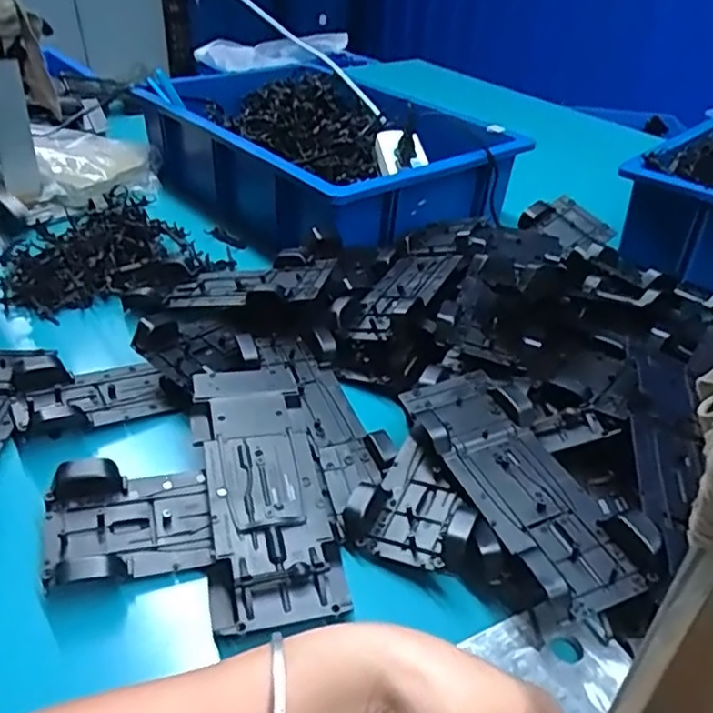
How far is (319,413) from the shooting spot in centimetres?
51.8

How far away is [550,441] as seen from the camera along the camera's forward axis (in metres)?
0.46

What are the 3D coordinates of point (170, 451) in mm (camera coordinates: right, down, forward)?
(-145, 74, 518)

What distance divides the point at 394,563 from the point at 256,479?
3.90 inches

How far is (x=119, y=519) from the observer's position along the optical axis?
0.41 m

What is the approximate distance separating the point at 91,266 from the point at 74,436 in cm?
22.0

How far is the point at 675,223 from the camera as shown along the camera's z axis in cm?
70.0

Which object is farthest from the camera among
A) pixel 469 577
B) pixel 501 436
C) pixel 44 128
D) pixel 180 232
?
pixel 44 128

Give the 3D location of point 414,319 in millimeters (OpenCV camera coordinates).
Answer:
(47, -30, 542)

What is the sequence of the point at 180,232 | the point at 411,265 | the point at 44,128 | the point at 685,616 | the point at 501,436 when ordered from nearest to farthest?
the point at 685,616 < the point at 501,436 < the point at 411,265 < the point at 180,232 < the point at 44,128

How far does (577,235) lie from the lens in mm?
656

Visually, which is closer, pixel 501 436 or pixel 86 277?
pixel 501 436

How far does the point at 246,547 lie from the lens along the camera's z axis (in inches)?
15.16

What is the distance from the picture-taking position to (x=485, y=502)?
411 millimetres

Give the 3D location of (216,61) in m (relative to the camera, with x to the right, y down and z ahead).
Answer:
(-0.383, -0.811, 1.819)

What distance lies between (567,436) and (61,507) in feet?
1.07

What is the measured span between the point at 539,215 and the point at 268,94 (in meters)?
0.41

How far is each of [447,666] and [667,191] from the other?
1.941ft

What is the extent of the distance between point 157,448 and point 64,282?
0.22 meters

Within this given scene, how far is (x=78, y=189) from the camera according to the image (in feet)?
2.60

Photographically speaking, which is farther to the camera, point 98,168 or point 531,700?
point 98,168

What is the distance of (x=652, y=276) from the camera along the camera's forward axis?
1.865 ft

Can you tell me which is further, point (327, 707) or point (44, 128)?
point (44, 128)
